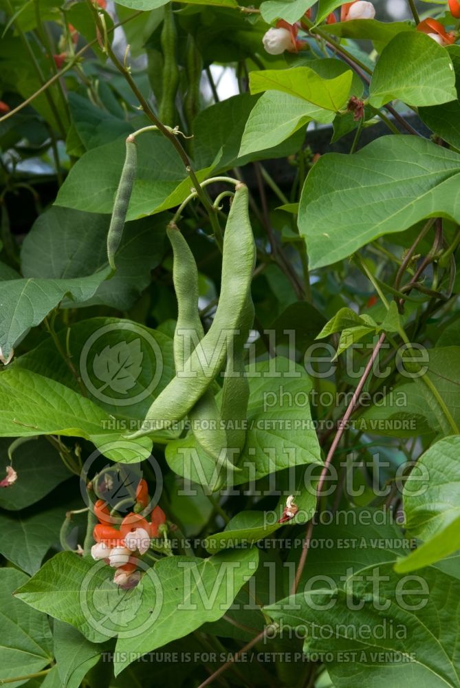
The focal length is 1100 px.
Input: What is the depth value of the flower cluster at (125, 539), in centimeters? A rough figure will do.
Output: 74 centimeters
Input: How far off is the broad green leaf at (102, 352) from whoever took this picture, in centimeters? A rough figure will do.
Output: 82 centimeters
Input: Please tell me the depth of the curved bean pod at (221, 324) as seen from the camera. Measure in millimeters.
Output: 689 millimeters
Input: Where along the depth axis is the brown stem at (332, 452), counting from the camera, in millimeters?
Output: 718 millimeters
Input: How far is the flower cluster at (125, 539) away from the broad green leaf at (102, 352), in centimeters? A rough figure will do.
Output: 15 centimeters
